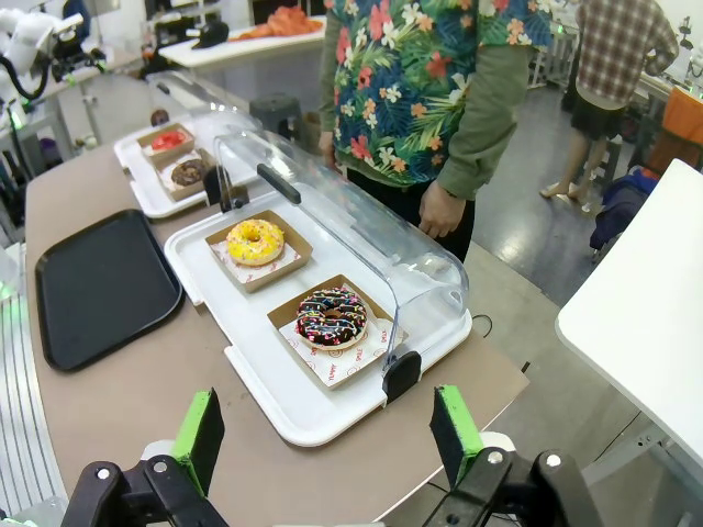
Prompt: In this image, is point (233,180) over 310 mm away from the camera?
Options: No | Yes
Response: Yes

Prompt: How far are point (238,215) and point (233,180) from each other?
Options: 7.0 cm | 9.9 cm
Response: 7.0 cm

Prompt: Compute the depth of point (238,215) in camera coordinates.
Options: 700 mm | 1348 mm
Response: 700 mm

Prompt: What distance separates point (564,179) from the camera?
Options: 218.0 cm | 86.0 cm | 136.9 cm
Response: 218.0 cm

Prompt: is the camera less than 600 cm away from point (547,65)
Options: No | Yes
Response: Yes

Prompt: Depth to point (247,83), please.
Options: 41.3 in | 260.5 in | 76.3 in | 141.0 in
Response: 141.0 in

